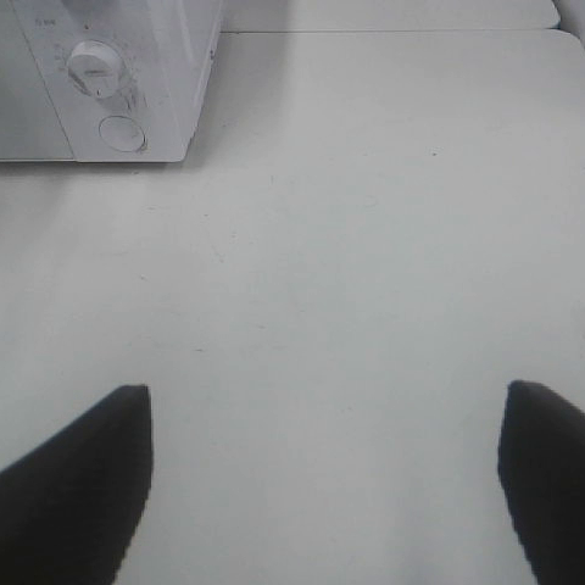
- the round door button at <122, 133> fingertip range: 17.0 in
